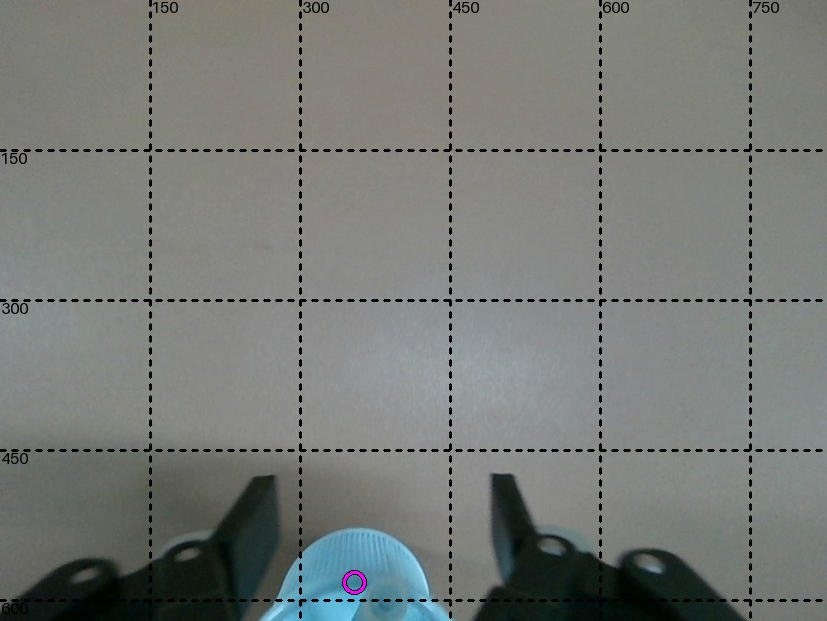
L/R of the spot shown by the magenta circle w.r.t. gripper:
Left.
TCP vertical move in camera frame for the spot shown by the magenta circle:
Down.
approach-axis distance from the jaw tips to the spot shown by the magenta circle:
38 mm.
